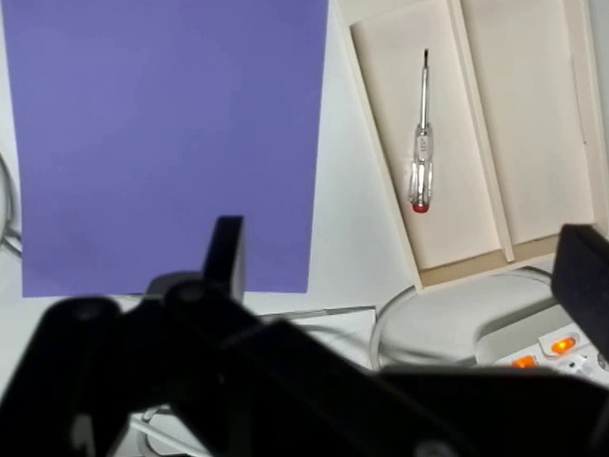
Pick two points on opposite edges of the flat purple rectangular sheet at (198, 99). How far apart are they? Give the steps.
Actual size ≈ 25.9 cm
Edges: (11, 99), (320, 99)
Size in the image = 320 - 11 = 309 px
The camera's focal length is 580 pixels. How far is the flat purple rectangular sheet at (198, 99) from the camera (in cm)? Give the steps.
Distance from the camera = focal length × actual size / size in the image = 580 × 25.9 / 309 = 48.6 cm
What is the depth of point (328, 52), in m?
0.477
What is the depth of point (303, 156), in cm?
50.8
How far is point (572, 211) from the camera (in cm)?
52.7
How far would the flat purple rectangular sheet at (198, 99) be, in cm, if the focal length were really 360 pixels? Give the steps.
Distance from the camera = focal length × actual size / size in the image = 360 × 25.9 / 309 = 30.2 cm
